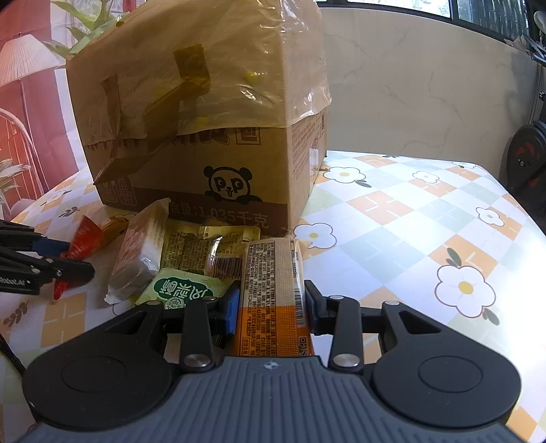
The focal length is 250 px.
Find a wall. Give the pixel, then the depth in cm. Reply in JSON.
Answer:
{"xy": [427, 85], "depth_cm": 107.7}

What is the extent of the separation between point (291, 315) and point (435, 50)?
1.568 metres

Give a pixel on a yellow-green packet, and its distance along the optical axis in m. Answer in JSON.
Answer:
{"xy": [201, 245], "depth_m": 0.211}

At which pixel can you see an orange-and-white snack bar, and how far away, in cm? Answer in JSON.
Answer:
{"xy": [273, 290], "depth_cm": 12.1}

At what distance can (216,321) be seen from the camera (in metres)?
0.087

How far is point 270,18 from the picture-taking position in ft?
0.416

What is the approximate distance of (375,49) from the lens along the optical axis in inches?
41.21

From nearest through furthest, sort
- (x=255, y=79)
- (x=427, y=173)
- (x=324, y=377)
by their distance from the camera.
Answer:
(x=324, y=377) → (x=255, y=79) → (x=427, y=173)

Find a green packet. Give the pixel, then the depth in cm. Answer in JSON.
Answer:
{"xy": [181, 290], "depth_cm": 15.5}

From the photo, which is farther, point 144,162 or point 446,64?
point 446,64

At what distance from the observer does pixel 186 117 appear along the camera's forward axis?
7.24 inches

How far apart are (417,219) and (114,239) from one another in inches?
12.85

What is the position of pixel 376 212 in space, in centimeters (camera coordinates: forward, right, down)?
(25.1, 10.9, -1.1)

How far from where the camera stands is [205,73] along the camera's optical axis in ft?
0.530

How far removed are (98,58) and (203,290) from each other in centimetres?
25.7

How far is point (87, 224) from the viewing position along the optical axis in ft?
0.665

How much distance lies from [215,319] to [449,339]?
79 millimetres

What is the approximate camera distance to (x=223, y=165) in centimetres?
20.7

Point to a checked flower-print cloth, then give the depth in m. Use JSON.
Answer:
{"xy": [410, 222], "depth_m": 0.232}

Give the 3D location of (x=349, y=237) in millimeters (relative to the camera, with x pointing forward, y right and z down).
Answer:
(223, 71, 12)

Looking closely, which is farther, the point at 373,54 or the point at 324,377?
the point at 373,54

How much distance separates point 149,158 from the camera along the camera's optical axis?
0.214m
